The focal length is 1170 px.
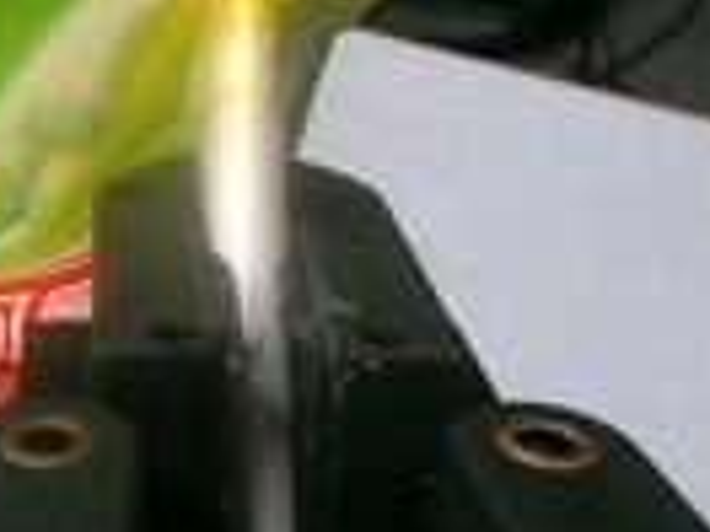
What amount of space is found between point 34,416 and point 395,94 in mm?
516

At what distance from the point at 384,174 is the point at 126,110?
15.93 inches

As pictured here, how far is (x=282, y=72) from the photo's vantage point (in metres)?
0.10

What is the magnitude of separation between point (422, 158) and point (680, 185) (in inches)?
4.13

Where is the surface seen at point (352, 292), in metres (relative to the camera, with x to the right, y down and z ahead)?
(-0.001, 0.002, 0.084)

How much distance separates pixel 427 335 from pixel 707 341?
376mm

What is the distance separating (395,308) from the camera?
0.271 ft

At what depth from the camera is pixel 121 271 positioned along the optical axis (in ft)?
0.28

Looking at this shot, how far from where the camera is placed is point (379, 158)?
53.9cm

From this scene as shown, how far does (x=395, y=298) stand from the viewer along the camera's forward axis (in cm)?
8.4

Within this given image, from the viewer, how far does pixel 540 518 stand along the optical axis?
0.225 feet

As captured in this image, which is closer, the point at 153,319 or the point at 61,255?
the point at 153,319

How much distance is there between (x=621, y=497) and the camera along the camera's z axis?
0.07 meters

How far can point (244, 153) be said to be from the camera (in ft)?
0.31

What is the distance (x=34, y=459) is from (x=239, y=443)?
0.062ft

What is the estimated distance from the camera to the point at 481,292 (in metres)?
0.46

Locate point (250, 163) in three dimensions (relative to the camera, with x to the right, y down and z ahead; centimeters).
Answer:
(-0.9, -0.8, 9.5)

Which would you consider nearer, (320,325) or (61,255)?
(320,325)

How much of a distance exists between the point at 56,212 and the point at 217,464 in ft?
0.21

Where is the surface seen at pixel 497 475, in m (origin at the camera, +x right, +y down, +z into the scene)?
(0.008, 0.012, 0.072)
